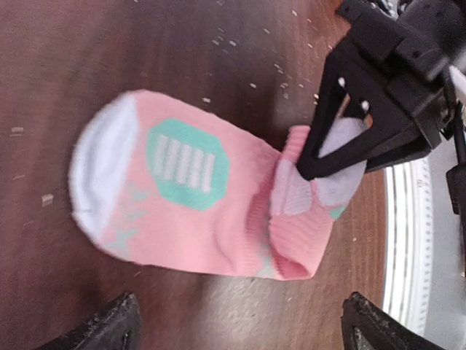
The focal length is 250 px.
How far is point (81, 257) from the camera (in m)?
0.110
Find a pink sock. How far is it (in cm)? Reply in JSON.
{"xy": [175, 189], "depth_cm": 12.7}
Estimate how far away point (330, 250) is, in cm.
18.2
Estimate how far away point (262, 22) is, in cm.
19.7
